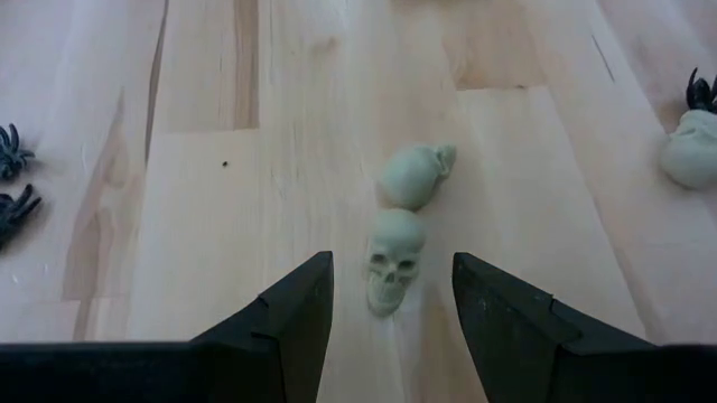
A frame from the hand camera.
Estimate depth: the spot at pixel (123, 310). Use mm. The camera is 119 millimeters from the spot at pixel (123, 310).
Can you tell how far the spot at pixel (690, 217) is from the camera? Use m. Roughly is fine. The depth is 0.14 meters.
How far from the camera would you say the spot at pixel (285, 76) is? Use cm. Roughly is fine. The depth is 16 centimeters.
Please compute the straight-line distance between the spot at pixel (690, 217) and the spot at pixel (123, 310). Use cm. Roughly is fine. Close to 21 centimeters.
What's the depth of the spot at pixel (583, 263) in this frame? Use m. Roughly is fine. It's about 0.13 meters away.
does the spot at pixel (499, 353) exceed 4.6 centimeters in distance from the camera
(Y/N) Y
